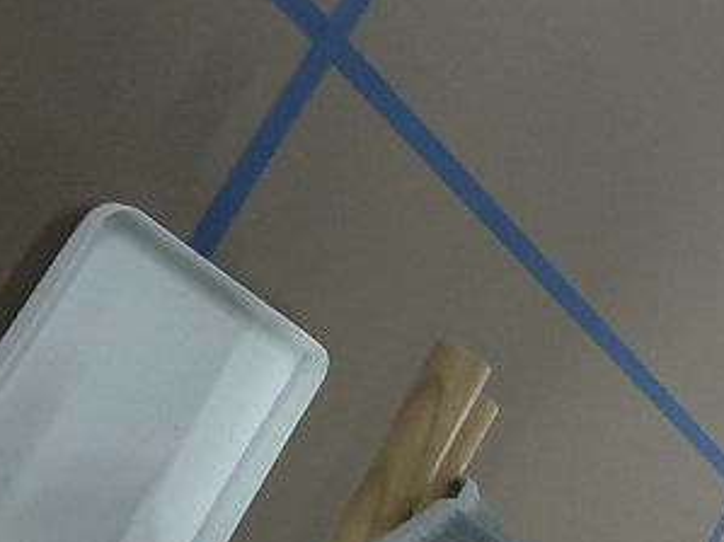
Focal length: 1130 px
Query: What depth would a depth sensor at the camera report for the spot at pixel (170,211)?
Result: It's 35.8 cm away.
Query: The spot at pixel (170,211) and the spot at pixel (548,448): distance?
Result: ~23.3 cm
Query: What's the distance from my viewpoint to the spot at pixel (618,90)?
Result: It's roughly 48.8 cm from the lens.
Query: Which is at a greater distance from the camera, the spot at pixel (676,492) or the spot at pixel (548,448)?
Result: The spot at pixel (676,492) is more distant.
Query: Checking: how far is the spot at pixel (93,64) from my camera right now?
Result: Depth: 33.2 cm.
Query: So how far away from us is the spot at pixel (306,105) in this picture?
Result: 38.3 cm.
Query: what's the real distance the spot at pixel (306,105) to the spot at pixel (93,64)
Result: approx 7.7 cm
